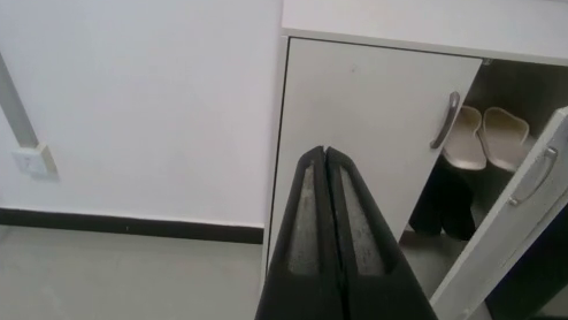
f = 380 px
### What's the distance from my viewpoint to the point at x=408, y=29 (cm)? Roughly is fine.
roughly 46 centimeters

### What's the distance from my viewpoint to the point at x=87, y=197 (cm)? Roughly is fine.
roughly 99 centimeters

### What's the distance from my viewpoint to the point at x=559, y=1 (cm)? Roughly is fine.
roughly 66 centimeters

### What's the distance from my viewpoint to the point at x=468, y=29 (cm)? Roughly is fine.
roughly 49 centimeters

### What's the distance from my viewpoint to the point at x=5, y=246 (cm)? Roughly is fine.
roughly 100 centimeters

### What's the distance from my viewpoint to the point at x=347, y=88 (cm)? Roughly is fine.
roughly 46 centimeters

